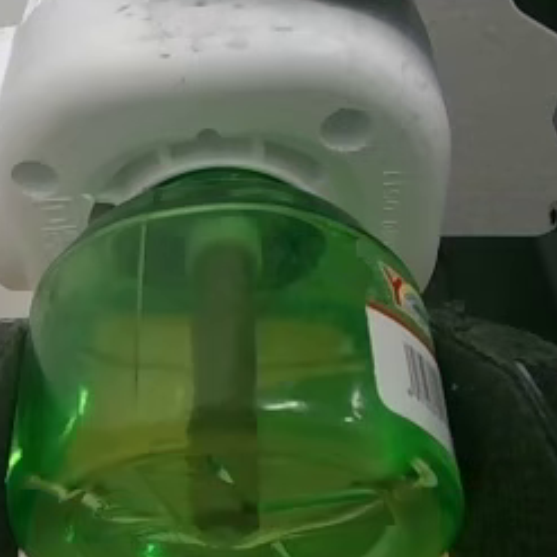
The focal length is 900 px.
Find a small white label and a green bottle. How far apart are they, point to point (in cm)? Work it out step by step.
Small white label: at (407, 373), depth: about 7.8 cm
Green bottle: at (231, 454), depth: about 7.4 cm
Offset in the image plane: about 1.7 cm
Depth offset = 7.8 - 7.4 = 0.4 cm
Straight-line distance = sqrt(offset in the image plane^2 + depth offset^2) = sqrt(1.7^2 + 0.4^2) = 1.7 cm
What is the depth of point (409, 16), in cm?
9.5
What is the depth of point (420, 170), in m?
0.09
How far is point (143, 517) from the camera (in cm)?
8.0
